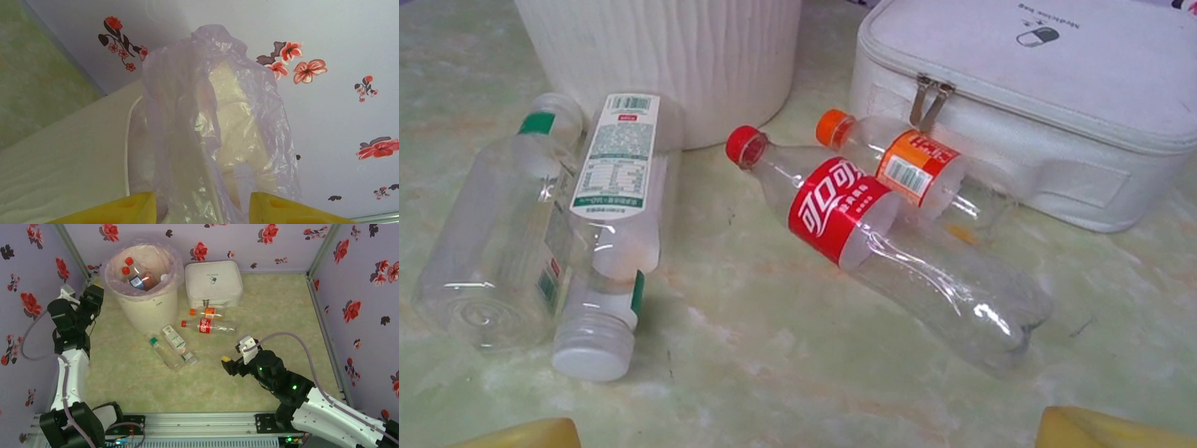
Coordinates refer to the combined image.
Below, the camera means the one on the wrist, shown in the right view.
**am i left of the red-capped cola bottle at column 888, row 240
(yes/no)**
Yes

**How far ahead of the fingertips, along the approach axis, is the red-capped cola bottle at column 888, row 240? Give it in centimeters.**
21.6 cm

